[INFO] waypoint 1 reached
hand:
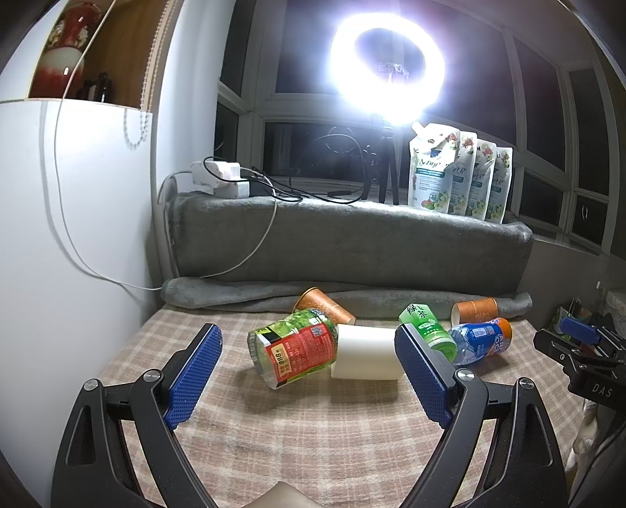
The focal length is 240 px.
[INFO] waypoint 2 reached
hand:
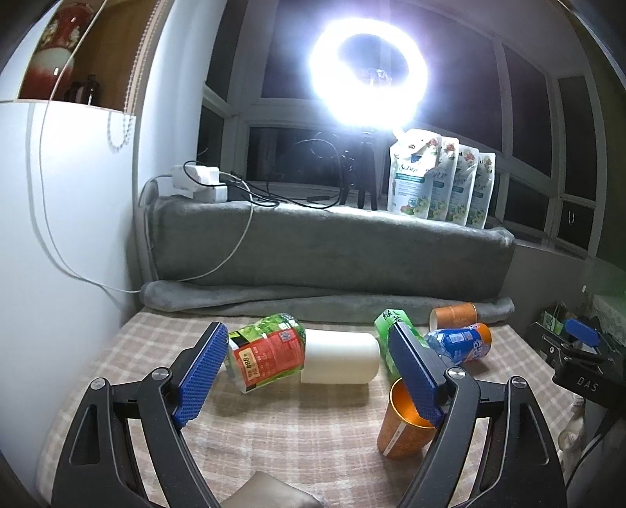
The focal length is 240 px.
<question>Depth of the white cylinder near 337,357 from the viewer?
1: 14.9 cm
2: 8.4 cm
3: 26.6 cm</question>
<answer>3</answer>
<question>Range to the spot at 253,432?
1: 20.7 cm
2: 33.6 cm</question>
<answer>1</answer>
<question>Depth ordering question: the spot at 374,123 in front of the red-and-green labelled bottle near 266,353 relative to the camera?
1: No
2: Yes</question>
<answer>1</answer>
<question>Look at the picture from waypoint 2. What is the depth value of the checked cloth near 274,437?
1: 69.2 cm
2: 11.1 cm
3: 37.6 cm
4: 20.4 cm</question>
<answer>4</answer>
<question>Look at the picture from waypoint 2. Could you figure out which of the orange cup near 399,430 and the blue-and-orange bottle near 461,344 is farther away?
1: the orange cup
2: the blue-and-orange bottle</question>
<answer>2</answer>
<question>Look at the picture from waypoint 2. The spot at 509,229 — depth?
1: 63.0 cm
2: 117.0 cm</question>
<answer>2</answer>
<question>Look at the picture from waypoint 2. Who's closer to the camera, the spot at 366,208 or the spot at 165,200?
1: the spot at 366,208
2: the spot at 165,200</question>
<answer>2</answer>
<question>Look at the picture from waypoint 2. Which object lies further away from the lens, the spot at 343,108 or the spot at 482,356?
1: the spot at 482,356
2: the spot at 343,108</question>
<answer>2</answer>
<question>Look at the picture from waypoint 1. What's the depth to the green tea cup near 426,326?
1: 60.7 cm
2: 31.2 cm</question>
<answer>2</answer>
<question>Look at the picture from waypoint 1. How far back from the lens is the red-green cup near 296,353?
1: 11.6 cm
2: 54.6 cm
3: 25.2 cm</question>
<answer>3</answer>
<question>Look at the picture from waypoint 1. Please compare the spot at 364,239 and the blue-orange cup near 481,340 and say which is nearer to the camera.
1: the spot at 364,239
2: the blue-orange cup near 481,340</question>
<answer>2</answer>
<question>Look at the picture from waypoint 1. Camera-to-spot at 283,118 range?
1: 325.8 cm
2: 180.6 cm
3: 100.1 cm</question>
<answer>3</answer>
